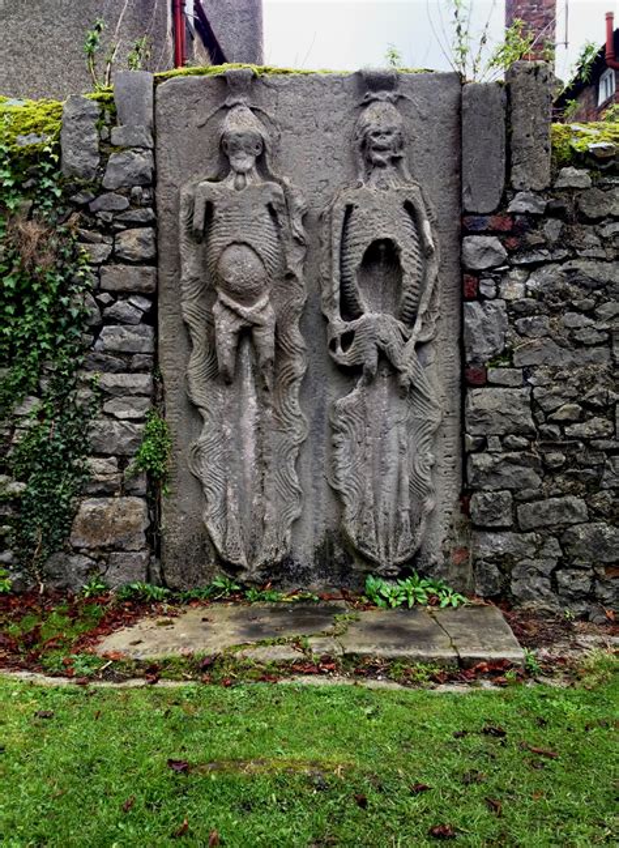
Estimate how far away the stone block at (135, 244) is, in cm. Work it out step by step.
Edge pixels: (114, 245), (155, 245)
Actual size ≈ 28.5 cm
Size in the image = 155 − 114 = 41 px
Focal length ≈ 700 px
Depth = focal length × actual size ÷ size in the image = 700 × 28.5 ÷ 41 = 486.6 cm
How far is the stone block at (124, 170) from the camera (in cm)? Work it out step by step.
Edge pixels: (105, 170), (153, 170)
Actual size ≈ 32.8 cm
Size in the image = 153 − 105 = 48 px
Depth = focal length × actual size ÷ size in the image = 700 × 32.8 ÷ 48 = 478.3 cm
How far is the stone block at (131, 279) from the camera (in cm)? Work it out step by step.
Edge pixels: (99, 278), (156, 280)
Actual size ≈ 39.2 cm
Size in the image = √((156 − 99)² + (280 − 278)²) = 57 px
Depth = focal length × actual size ÷ size in the image = 700 × 39.2 ÷ 57 = 481.4 cm
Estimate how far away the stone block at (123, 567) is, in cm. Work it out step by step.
Edge pixels: (104, 571), (147, 571)
Actual size ≈ 29.0 cm
Size in the image = 147 − 104 = 43 px
Depth = focal length × actual size ÷ size in the image = 700 × 29.0 ÷ 43 = 472.1 cm
